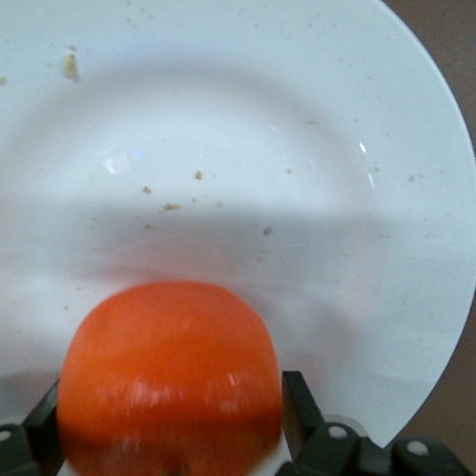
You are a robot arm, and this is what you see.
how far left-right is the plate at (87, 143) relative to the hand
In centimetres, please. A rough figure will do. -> 3 cm to the left, roughly.
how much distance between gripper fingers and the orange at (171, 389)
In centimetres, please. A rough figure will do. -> My estimate: 5 cm.
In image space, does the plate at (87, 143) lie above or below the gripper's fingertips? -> In the image, the plate at (87, 143) is above the gripper's fingertips.
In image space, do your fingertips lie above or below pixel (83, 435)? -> The fingertips appear above pixel (83, 435) in the image.
